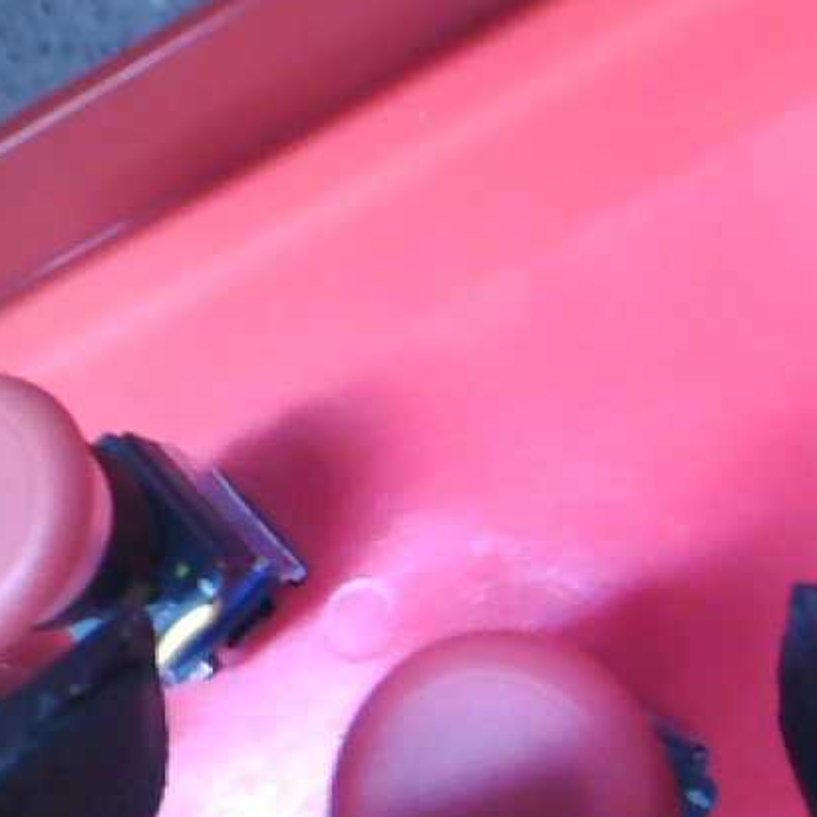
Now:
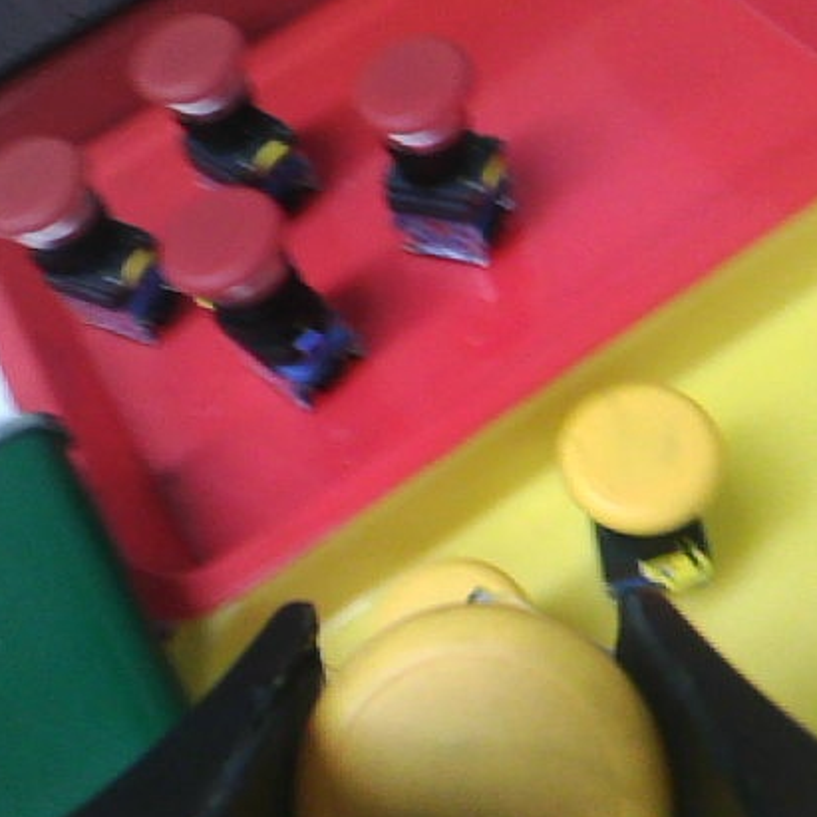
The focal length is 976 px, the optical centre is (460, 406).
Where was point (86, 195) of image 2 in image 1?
out of view
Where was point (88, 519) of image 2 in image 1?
out of view
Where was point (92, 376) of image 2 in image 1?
out of view
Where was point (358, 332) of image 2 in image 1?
out of view
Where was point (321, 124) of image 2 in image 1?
[324, 404]
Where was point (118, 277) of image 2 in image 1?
out of view
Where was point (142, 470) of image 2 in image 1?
out of view
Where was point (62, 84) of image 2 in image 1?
out of view
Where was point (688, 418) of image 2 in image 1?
out of view
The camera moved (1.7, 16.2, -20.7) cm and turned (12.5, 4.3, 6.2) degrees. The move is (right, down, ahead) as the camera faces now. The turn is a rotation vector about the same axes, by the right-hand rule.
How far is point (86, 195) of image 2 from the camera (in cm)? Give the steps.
Same point in image 1: out of view, so can't triangulate
Depth by eye: about 31.2 cm
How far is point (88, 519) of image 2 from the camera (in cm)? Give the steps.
Same point in image 1: out of view, so can't triangulate
Depth by eye: about 26.3 cm
